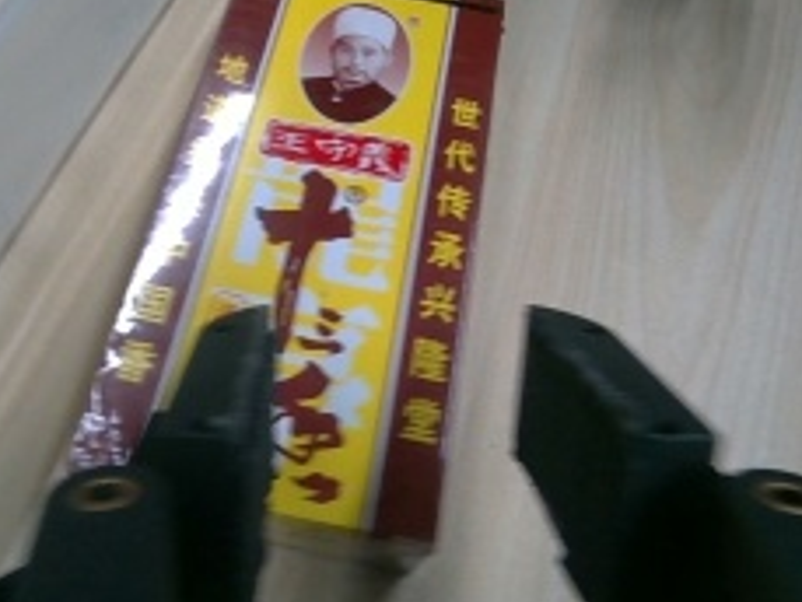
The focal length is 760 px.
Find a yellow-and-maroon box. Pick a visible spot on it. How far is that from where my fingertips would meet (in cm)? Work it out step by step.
Where the fingertips would meet: pixel (401, 365), depth ≈ 11.2 cm
Yellow-and-maroon box: pixel (313, 225), depth ≈ 14.6 cm
Forward = object depth - fingertip depth = 14.6 - 11.2 = 3.4 cm
Right of the fingertips ≈ -1.4 cm
Down from the fingertips ≈ -2.5 cm
Total distance = sqrt(forward^2 + right^2 + down^2) = sqrt(3.4^2 + (-1.4)^2 + (-2.5)^2) = 4.4 cm
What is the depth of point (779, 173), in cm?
18.3
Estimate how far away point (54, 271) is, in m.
0.157
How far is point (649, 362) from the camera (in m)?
0.158
